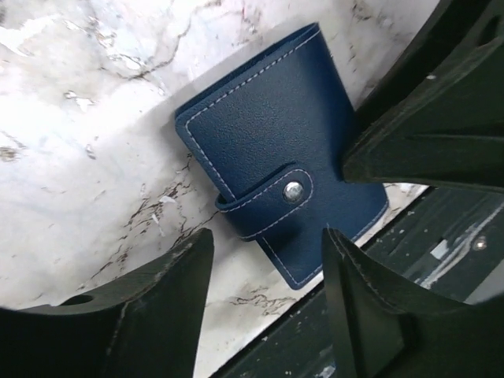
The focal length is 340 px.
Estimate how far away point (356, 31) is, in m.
0.17
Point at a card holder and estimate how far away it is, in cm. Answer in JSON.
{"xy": [266, 127], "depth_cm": 14.3}
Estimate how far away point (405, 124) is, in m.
0.14
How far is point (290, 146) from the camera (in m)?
0.15
